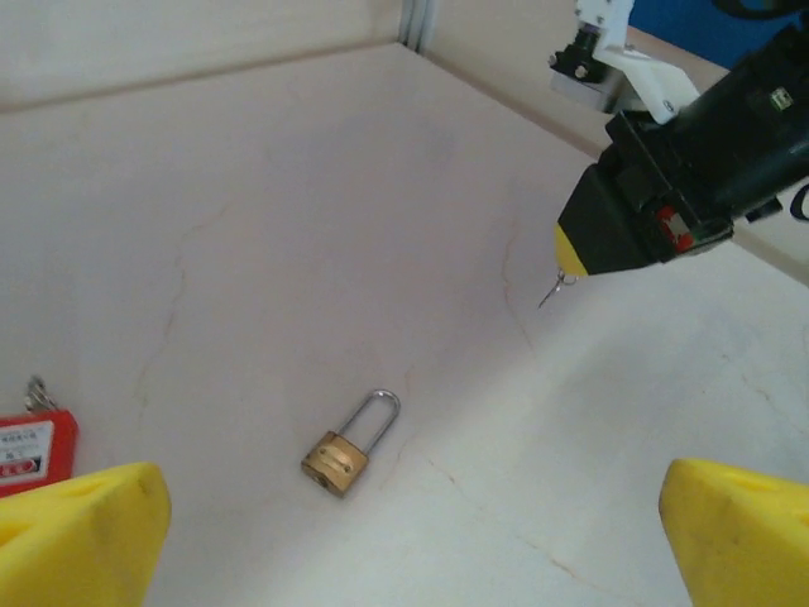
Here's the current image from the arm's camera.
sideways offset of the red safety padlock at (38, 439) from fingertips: 0.19 meters left
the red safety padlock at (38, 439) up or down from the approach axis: down
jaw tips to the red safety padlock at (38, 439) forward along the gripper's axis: 0.12 meters
